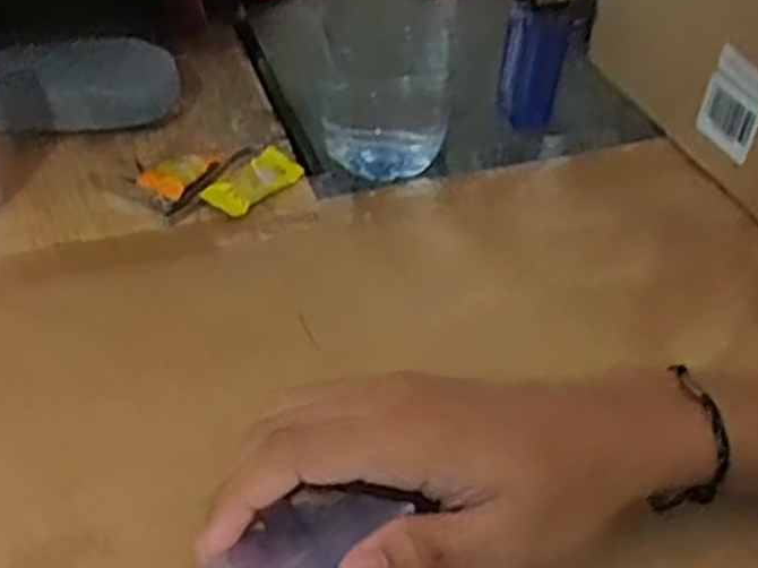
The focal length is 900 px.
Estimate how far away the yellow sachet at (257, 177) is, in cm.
45.9
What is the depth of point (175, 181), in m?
0.46
